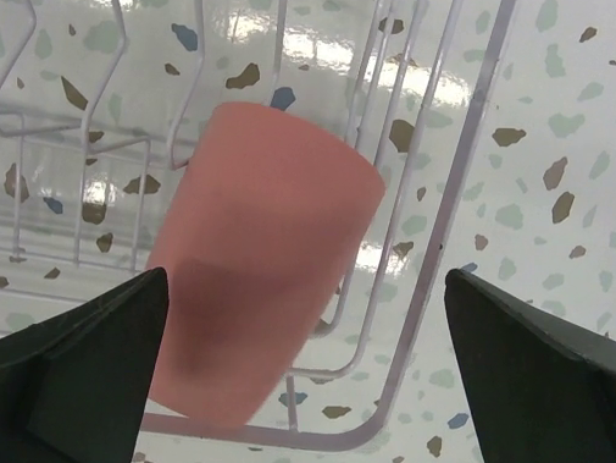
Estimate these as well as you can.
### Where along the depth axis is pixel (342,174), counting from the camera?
approx. 6.5 in

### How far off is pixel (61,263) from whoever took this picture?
approx. 10.8 in

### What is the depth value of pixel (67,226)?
approx. 10.5 in

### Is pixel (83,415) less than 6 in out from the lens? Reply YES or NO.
YES

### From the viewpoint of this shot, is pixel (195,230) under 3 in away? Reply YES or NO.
NO

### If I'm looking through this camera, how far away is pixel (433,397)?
approx. 13.1 in

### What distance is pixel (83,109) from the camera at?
approx. 9.7 in

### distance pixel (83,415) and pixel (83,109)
approx. 7.7 in

